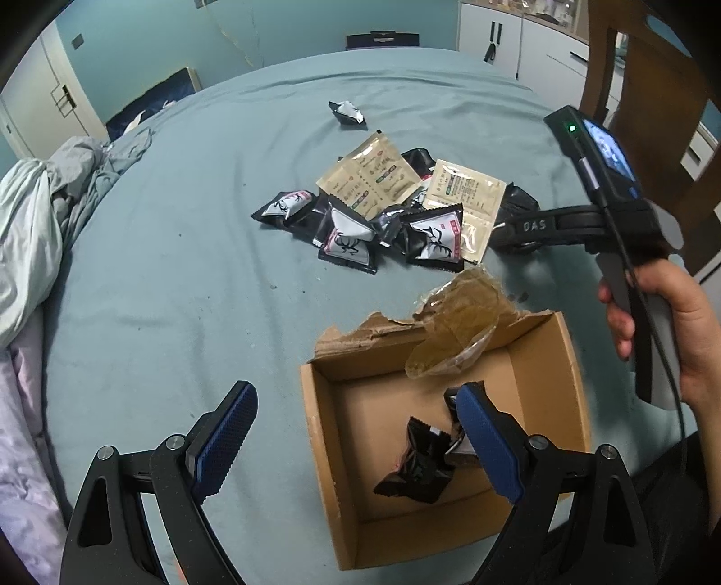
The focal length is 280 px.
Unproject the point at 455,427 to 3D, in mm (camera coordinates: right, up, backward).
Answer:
(77, -94, -195)

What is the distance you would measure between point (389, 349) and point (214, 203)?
302 millimetres

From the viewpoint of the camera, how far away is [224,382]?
0.22m

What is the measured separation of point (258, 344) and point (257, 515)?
15.2 centimetres

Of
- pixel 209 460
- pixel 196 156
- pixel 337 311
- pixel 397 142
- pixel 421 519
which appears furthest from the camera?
pixel 196 156

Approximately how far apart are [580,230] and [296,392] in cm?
23.9

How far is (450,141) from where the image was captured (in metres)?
0.34

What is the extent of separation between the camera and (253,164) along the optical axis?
33.8cm

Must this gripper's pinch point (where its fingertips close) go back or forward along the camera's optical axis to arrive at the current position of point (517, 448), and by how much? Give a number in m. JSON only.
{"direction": "back", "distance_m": 0.064}

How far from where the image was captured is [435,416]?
0.20m

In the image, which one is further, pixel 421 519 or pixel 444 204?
pixel 444 204

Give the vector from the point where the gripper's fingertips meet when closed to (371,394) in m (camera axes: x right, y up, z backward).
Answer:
(0.011, -0.034, -0.081)

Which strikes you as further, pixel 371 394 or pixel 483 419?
pixel 371 394

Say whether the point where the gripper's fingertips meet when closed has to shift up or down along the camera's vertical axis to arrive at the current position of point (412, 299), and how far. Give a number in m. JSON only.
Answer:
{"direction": "up", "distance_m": 0.041}

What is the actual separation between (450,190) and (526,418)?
0.752ft

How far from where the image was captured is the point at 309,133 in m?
0.36

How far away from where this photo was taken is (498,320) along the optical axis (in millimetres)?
155

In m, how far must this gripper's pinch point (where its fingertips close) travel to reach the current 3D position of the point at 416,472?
0.09

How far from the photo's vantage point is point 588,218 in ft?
0.41

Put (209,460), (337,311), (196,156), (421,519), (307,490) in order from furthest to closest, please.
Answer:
(196,156)
(337,311)
(307,490)
(421,519)
(209,460)

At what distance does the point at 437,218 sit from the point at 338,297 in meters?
0.11

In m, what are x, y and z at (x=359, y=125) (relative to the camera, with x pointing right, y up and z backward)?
(0.003, 0.278, -0.361)

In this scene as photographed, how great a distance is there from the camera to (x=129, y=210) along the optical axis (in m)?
0.34

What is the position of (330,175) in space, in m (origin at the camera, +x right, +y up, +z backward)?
(-0.026, 0.126, -0.245)

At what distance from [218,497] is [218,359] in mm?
128

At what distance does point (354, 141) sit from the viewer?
0.34m

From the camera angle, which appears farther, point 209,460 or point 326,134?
point 326,134
